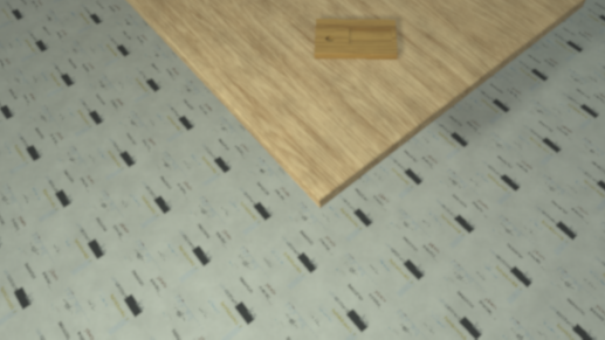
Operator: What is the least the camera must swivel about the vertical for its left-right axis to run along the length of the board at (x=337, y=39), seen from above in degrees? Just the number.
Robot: 3
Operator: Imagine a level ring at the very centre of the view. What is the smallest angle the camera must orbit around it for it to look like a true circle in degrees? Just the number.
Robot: 31
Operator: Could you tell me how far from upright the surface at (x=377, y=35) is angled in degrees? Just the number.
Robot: 87
